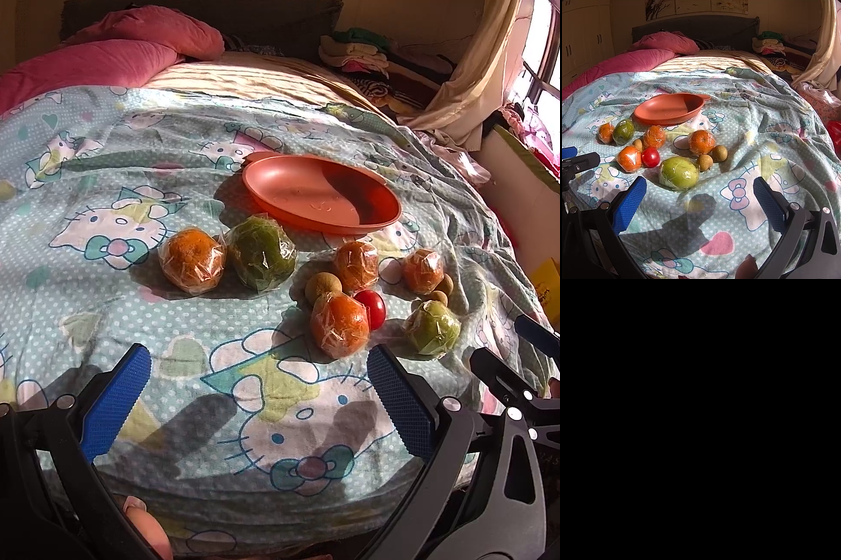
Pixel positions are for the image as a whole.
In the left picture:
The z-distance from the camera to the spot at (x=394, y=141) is 0.452 metres.
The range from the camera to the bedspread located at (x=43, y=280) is 0.133 metres.
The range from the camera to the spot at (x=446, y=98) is 1.070 metres.
